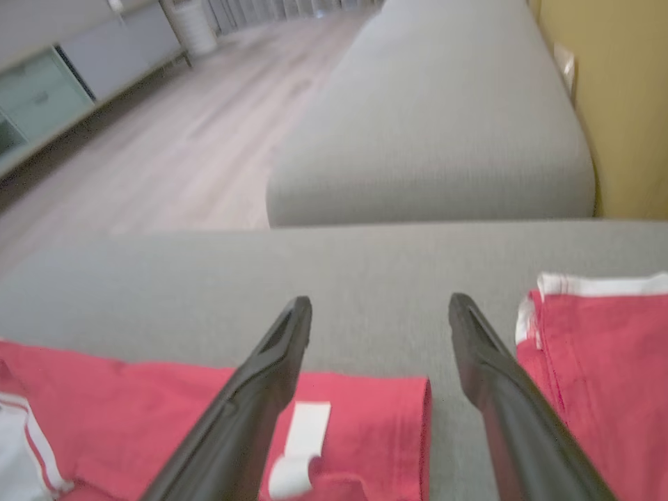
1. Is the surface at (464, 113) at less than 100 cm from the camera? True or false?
true
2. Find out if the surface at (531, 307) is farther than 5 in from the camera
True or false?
true
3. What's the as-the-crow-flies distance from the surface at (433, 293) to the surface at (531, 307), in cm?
9.0
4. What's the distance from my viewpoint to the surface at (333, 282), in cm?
36.0
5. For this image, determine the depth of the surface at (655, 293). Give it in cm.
20.6
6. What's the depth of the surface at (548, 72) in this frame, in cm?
64.6
